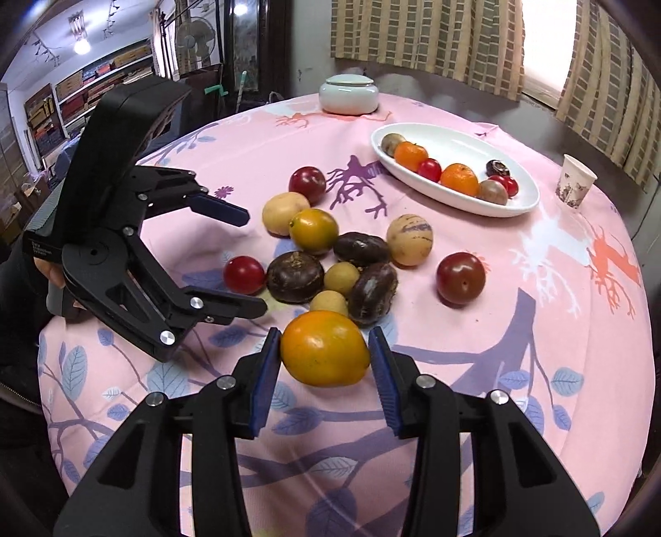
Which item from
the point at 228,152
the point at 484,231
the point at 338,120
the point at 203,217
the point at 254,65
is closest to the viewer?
the point at 484,231

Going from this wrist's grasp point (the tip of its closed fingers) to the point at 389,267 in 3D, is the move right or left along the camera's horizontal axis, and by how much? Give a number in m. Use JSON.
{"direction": "right", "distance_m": 0.039}

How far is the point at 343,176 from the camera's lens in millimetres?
280

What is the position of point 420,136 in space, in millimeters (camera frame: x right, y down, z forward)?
(160, -229, 371)

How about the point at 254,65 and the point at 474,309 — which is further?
the point at 254,65

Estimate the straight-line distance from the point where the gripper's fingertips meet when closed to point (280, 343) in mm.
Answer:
29

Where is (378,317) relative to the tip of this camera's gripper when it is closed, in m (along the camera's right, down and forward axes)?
(0.032, -0.006, 0.030)

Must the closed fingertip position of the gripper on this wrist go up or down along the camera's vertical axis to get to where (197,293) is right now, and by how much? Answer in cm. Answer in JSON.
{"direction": "up", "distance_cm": 2.4}

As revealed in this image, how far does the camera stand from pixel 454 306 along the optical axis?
0.179 meters

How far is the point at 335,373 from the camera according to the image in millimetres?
99

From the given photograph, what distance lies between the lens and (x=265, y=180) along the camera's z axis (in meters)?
0.301

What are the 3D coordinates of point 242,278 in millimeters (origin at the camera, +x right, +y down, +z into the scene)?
(-61, 6, 177)

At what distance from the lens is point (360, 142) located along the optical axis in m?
0.357

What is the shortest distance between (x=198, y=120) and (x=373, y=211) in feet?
6.454

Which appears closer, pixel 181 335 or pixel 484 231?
pixel 181 335

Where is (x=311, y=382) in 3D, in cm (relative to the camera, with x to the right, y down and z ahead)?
(-0.7, 4.8, 10.1)

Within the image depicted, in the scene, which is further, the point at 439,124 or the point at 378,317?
the point at 439,124

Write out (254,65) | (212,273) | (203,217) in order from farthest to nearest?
(254,65), (203,217), (212,273)

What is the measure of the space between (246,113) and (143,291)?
21.04 inches

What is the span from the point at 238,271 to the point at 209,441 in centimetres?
14.0

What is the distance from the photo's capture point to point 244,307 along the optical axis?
144 mm

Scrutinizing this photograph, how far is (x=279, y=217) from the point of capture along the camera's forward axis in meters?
0.216

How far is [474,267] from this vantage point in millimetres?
161

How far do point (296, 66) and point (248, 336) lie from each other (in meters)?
1.690

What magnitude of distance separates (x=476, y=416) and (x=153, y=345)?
134 mm

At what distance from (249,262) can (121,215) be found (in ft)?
0.325

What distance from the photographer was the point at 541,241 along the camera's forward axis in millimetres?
222
